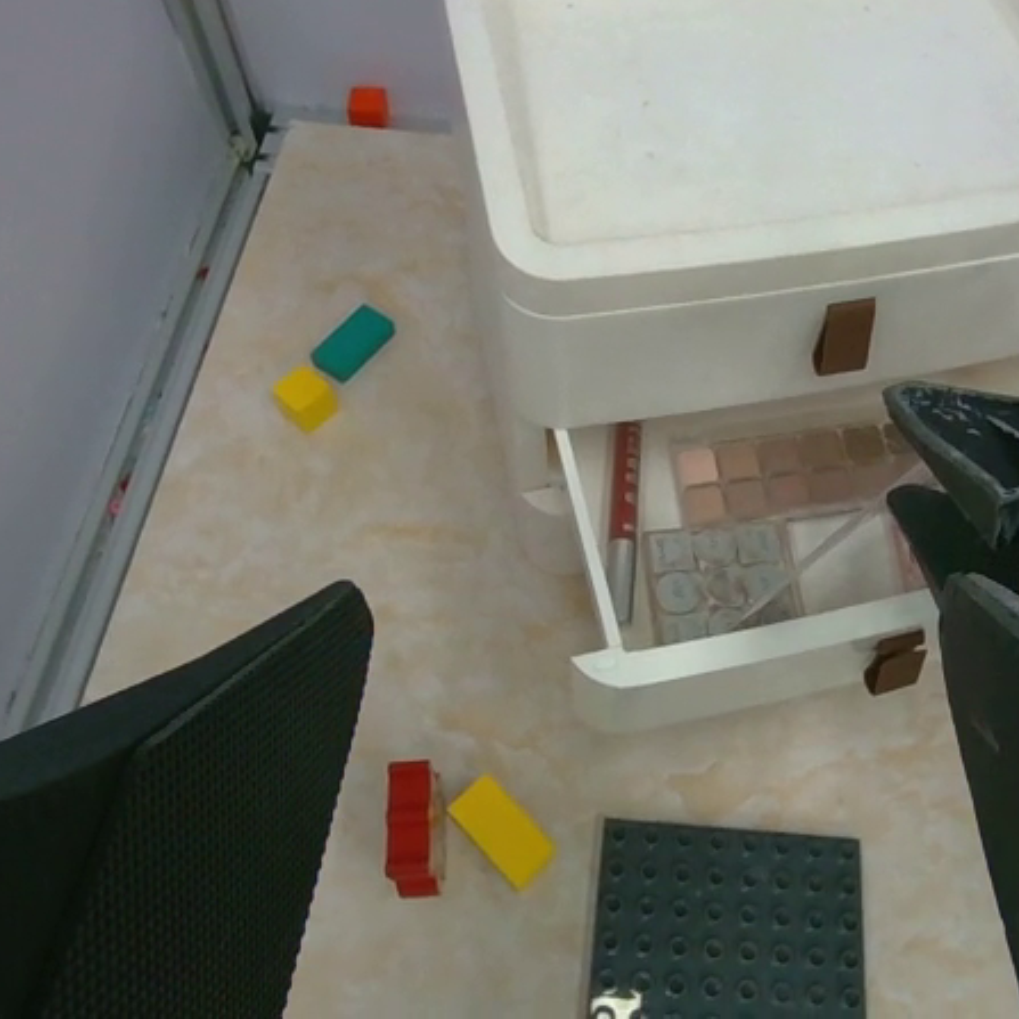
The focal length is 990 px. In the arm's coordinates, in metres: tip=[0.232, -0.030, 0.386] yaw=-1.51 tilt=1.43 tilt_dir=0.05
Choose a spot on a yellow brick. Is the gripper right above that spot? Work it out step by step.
Yellow brick: at (493, 819)
Spot straight below the gripper: (598, 925)
Offset right in the image ≈ -0.051 m
Offset up in the image ≈ 0.044 m
Image right, in the arm's axes = (cos(yaw), sin(yaw)) = (cos(-1.51), sin(-1.51)) = (0.061, -0.998)
Image up, in the arm's axes = (-sin(yaw), cos(yaw)) = (0.998, 0.061)
Move = offset right * image right + offset up * image up = -0.051 * (0.061, -0.998) + 0.044 * (0.998, 0.061) = (0.041, 0.054) m
Goal = tip + move = (0.232, -0.030) + (0.041, 0.054) = (0.273, 0.024) m
Length of the move = sqrt(0.041^2 + 0.054^2) = 0.068 m
Lined up (within 0.02 m)? 0.068 >= 0.02, so no
